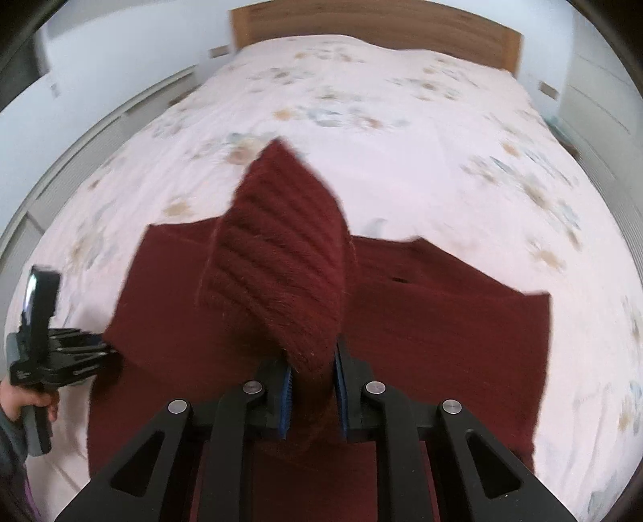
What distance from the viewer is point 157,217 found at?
12.98 inches

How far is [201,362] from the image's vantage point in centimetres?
20.4

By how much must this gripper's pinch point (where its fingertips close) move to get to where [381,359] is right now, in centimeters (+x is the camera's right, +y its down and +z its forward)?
(5.5, 3.8, 7.1)

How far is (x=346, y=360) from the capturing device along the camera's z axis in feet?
0.291

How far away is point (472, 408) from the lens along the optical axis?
0.537 feet

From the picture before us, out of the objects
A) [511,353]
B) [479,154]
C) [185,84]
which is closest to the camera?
[511,353]

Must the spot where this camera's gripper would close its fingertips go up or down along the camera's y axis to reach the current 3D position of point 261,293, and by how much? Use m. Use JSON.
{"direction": "up", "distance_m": 0.030}

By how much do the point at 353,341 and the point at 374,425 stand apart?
14.9cm

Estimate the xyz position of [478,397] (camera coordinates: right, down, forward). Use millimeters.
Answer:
(144, 111, 167)

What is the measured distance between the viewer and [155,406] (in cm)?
18.2

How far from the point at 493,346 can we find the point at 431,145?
0.383 meters

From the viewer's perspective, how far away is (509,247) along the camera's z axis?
25.7cm

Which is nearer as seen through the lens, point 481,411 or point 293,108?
point 481,411

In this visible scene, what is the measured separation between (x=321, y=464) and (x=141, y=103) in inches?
78.08

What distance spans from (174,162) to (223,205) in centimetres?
24.6

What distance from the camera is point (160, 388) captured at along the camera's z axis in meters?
0.192

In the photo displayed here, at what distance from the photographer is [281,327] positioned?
0.280 feet

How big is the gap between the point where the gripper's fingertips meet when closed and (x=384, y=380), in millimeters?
98

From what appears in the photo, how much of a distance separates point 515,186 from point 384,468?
0.493 m

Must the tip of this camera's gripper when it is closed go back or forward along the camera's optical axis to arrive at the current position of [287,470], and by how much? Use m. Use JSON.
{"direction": "forward", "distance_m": 0.024}

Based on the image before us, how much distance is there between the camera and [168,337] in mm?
221

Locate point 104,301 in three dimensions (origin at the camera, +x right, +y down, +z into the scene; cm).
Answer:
(-30.4, 3.9, 25.5)

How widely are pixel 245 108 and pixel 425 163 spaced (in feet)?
1.689

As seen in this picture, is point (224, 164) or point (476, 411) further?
point (224, 164)

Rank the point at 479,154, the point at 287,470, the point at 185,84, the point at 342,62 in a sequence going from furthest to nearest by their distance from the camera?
the point at 185,84 → the point at 342,62 → the point at 479,154 → the point at 287,470

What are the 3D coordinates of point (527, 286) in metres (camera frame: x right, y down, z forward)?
(0.261, 0.015, 0.225)

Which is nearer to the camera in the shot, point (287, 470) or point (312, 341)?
point (312, 341)
